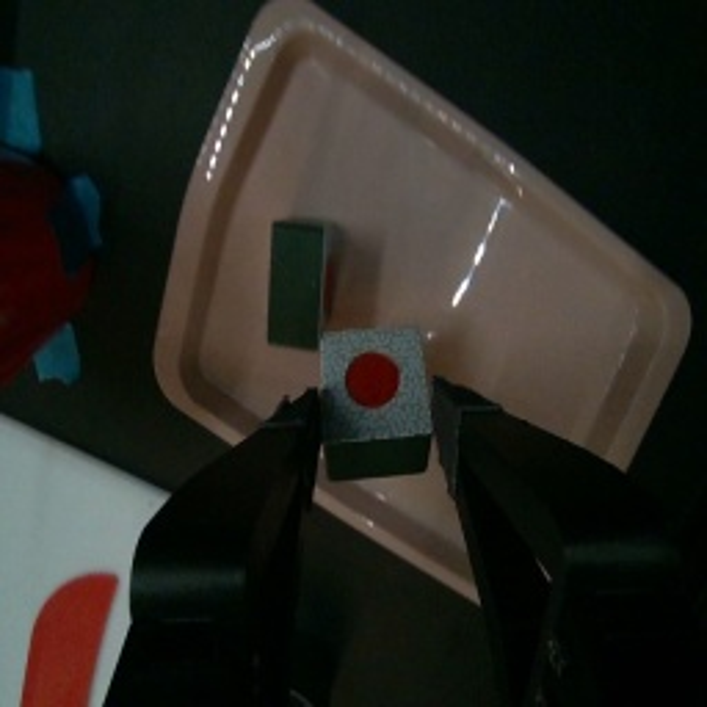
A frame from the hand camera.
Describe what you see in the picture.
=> Two black gripper fingers hold a block with a red dot on its speckled face over a pinkish tray containing a dark green block, with a red object and blue pieces at the left and a white surface with a red shape at the lower left.
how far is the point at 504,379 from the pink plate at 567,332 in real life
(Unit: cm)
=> They're about 3.4cm apart.
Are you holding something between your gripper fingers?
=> Yes, there is a small block between my gripper fingers.
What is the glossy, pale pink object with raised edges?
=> It is a shallow tray or dish.
